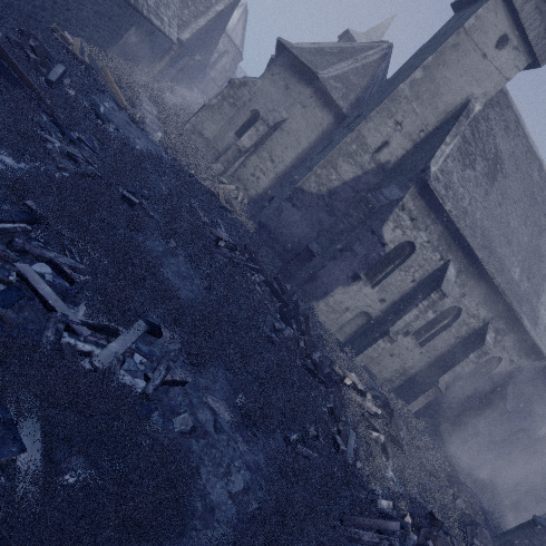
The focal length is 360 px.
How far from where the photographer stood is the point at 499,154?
643 inches

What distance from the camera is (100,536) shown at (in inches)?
123

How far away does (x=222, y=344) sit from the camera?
7642 millimetres

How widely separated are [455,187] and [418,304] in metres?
5.07

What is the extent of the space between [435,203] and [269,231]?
733 centimetres

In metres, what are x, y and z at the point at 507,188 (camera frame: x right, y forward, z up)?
(11.10, 16.51, 3.92)

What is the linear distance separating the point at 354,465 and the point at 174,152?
13902 mm

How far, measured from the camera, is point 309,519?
5.49 metres

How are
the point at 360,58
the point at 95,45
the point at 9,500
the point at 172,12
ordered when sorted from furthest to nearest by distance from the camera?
the point at 172,12, the point at 360,58, the point at 95,45, the point at 9,500

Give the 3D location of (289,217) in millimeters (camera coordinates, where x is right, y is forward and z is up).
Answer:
(812, 16871, 2506)

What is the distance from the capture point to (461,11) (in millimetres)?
16295

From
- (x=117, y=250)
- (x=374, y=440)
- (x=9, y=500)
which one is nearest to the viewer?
(x=9, y=500)

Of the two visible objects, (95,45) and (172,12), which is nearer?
(95,45)

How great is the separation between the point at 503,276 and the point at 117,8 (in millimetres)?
20693

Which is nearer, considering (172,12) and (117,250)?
(117,250)

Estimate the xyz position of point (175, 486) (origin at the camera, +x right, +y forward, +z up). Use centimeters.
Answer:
(-119, 429, -264)

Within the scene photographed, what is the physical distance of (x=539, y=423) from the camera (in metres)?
20.4

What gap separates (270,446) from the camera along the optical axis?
662 centimetres

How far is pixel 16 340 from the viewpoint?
14.0ft

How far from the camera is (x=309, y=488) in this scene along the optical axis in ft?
20.8

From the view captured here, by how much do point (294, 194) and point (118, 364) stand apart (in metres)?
12.8

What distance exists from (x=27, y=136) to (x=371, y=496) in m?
10.5
